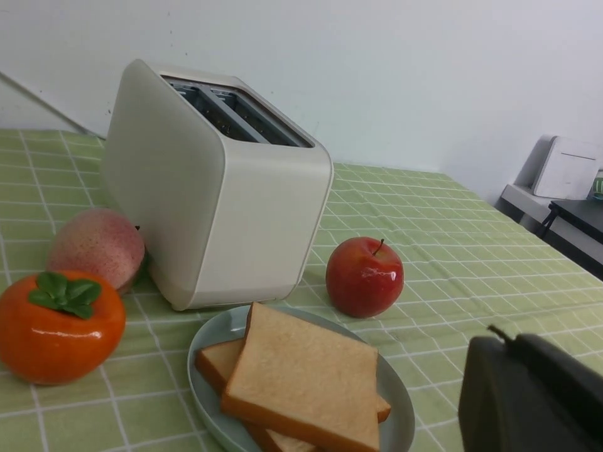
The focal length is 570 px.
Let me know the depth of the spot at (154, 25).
74.1 cm.
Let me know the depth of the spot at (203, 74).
58.1 cm.
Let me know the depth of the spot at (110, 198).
56.2 cm.
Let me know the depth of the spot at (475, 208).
104.8 cm.
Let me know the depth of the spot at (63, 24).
68.5 cm.
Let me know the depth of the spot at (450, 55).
101.4 cm.
